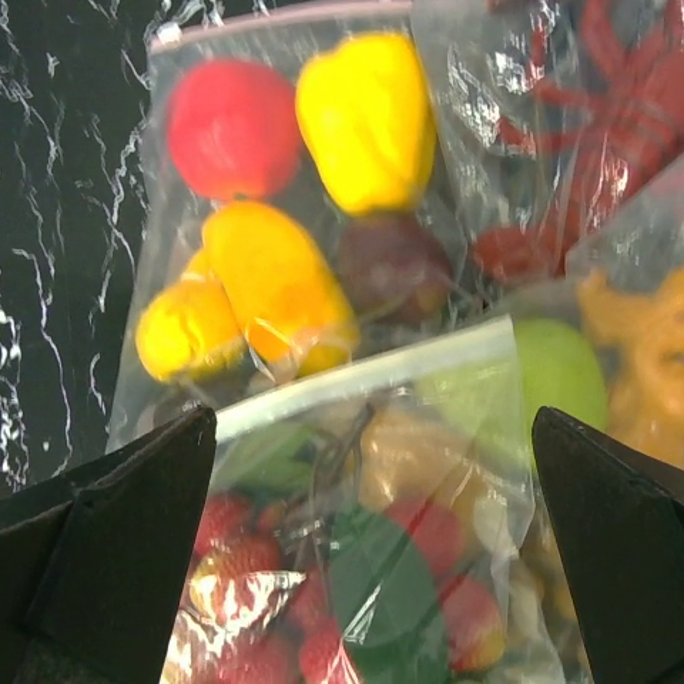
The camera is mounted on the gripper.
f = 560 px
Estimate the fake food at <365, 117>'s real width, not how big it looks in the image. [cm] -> 7.0 cm.
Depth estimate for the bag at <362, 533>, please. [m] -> 0.224 m.
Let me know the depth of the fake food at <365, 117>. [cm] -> 28.2 cm.
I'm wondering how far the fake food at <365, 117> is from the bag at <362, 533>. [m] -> 0.200 m.
